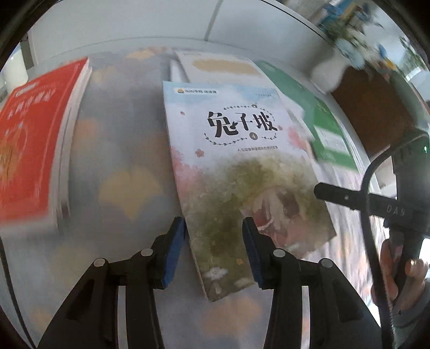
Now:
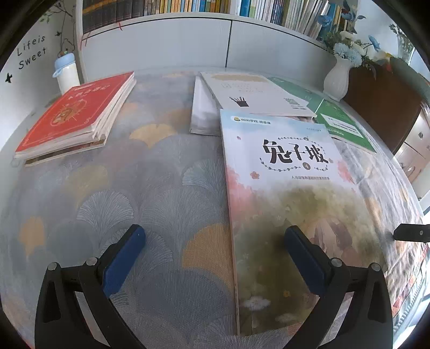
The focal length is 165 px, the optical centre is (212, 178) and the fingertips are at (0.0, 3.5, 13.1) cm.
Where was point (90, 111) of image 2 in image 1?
[35, 158]
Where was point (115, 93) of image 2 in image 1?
[66, 106]
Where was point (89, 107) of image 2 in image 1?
[32, 147]
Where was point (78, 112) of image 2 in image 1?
[19, 157]
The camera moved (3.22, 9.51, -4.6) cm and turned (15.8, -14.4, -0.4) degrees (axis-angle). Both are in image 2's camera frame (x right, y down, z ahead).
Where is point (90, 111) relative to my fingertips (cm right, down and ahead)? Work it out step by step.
Match in image 1: (35, 158)
Lens distortion: too large to triangulate
Depth by eye ≈ 15.5 cm
Right of the camera ≈ -15.6 cm
Down from the camera ≈ -8.6 cm
Offset = (right, down, depth) - fingertips = (-15.6, -8.6, 15.5) - (0.0, 3.5, 13.1) = (-15.6, -12.1, 2.4) cm
Would the fingertips close on that exact spot? no
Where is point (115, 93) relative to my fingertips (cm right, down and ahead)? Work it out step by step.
Match in image 1: (66, 106)
Lens distortion: too large to triangulate
Depth by eye ≈ 18.8 cm
Right of the camera ≈ -14.2 cm
Down from the camera ≈ -12.5 cm
Offset = (right, down, depth) - fingertips = (-14.2, -12.5, 18.8) - (0.0, 3.5, 13.1) = (-14.2, -16.0, 5.7) cm
Would the fingertips close on that exact spot? no
